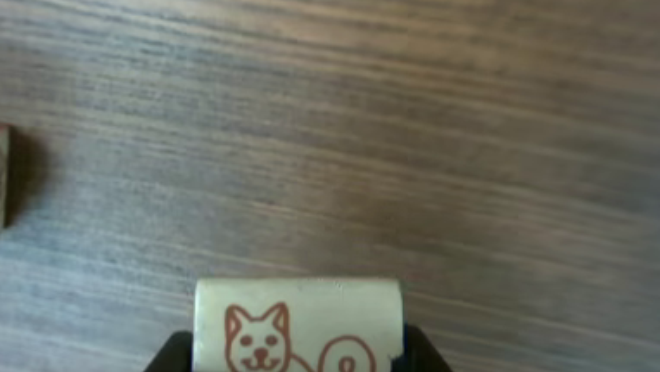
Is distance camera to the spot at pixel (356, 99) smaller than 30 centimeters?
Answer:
yes
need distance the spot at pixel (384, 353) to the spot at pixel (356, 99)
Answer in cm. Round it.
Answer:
6 centimeters
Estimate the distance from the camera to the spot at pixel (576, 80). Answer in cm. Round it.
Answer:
12 centimeters
